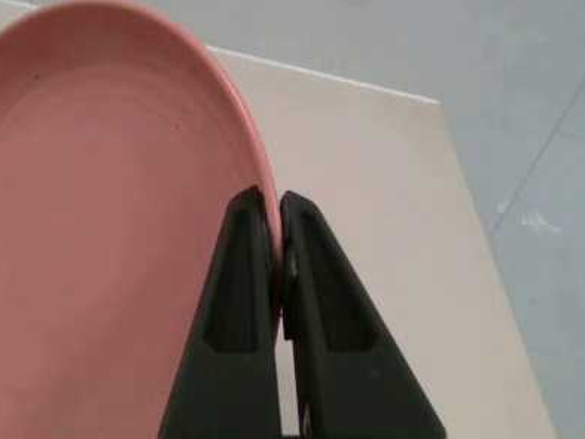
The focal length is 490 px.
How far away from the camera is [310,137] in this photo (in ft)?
1.64

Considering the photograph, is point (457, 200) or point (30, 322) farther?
point (457, 200)

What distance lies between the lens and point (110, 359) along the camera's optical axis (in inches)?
5.91

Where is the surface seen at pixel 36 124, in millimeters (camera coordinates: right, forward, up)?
(-93, 167, 35)

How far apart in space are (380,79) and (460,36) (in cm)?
11.2

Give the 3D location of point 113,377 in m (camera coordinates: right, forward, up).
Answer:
(-0.057, 0.149, -0.050)

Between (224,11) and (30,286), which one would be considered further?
(224,11)

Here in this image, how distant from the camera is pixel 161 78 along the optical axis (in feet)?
0.48

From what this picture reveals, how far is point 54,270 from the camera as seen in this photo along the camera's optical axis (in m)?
0.16

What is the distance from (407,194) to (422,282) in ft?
0.38

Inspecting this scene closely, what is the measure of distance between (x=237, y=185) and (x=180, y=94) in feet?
0.12

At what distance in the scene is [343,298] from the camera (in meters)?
0.09

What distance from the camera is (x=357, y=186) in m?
0.44

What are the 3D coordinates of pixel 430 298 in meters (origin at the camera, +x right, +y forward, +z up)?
(0.095, 0.350, -0.055)

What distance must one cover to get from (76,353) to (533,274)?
852mm

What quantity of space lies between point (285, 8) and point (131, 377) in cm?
60.8

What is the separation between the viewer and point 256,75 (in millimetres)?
590

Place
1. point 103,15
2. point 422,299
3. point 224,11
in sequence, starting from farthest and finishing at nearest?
point 224,11
point 422,299
point 103,15

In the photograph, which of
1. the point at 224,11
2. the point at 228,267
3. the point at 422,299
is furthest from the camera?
the point at 224,11

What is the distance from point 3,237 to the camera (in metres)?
0.17

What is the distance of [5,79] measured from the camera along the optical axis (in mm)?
161

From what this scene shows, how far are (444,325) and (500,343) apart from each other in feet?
0.12

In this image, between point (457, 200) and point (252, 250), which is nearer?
point (252, 250)
